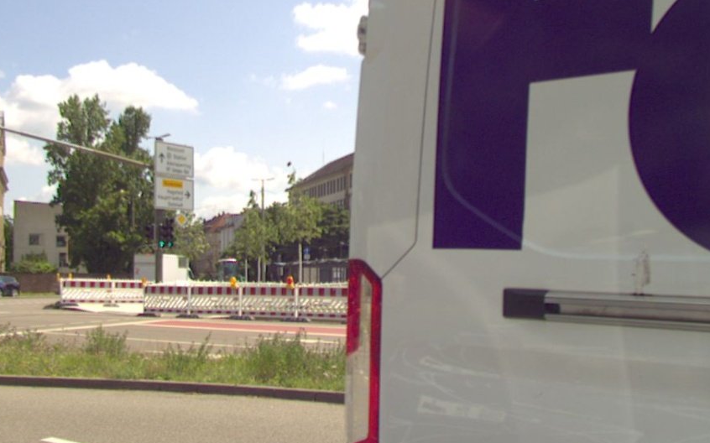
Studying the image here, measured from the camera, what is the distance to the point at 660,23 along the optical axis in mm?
1838

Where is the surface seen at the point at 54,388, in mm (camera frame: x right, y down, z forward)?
(-3681, 1979, 9882)

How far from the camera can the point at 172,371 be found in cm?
1043

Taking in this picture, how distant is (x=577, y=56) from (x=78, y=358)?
11.5 metres

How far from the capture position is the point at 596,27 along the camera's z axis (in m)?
1.92

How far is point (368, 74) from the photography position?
220 centimetres

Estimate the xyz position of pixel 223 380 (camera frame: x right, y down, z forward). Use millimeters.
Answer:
(-1555, 1828, 9720)

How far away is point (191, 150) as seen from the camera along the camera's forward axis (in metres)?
30.9

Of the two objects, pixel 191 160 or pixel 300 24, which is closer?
pixel 300 24

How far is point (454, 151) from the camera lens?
2090 mm

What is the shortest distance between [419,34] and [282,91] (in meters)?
0.43

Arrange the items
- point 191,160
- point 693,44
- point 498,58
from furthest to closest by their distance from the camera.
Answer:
point 191,160
point 498,58
point 693,44

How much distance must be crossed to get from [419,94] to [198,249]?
4428 cm

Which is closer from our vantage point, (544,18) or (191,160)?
(544,18)

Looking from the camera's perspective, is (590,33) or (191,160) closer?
(590,33)

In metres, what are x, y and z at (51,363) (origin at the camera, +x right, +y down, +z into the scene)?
(-4.42, 2.01, 11.78)

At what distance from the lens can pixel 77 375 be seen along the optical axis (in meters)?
10.4

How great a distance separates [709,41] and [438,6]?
0.64 metres

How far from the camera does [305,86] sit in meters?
2.38

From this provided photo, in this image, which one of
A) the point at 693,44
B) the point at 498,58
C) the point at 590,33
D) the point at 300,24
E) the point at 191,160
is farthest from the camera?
the point at 191,160

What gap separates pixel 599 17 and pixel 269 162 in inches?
35.9

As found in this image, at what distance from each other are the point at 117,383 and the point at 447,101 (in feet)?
27.7

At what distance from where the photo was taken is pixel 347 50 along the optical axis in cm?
225
